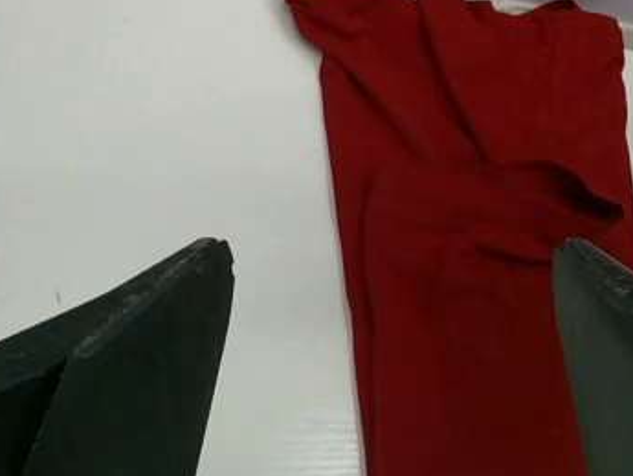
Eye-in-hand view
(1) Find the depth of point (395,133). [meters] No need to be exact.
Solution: About 0.51 meters.
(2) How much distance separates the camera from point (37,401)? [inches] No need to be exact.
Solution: About 3 inches.
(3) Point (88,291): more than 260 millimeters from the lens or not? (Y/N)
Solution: Y.
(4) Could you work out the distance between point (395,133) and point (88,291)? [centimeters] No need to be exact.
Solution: About 23 centimeters.
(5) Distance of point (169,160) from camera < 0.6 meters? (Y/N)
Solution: Y.
